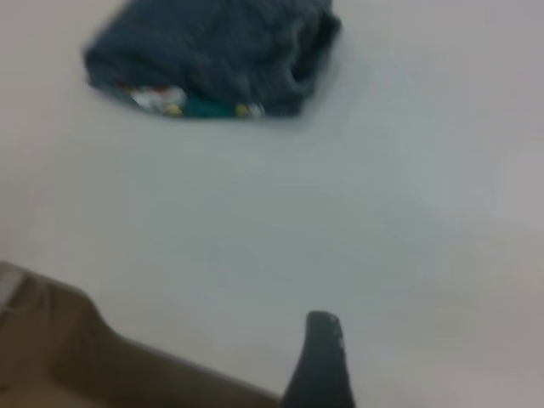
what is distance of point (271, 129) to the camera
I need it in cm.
54.2 cm
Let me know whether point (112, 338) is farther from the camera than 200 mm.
yep
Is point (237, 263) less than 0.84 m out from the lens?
yep
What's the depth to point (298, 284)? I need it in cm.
44.5 cm
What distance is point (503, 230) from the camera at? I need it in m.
0.468 m
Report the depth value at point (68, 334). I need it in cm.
42.5 cm
